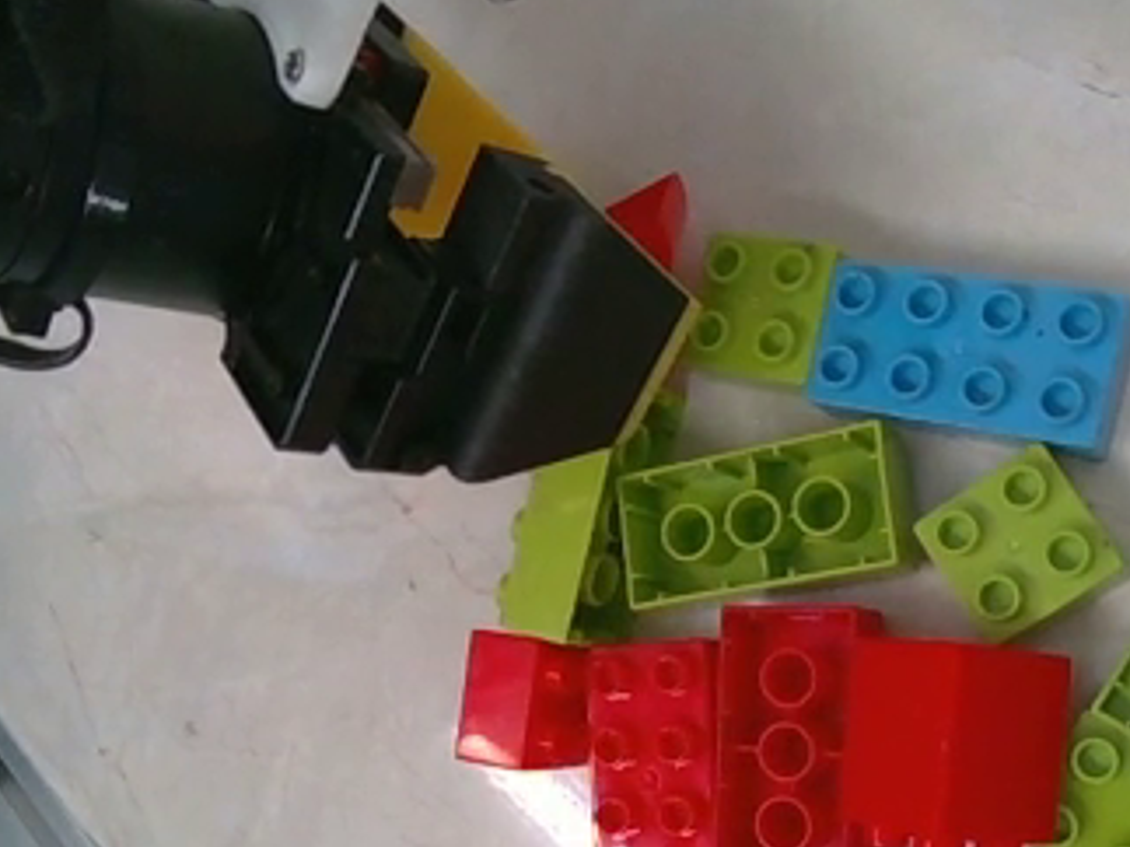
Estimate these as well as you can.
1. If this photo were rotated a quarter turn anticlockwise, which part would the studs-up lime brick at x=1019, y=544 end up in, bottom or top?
top
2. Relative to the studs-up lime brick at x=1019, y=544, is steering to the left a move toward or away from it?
away from
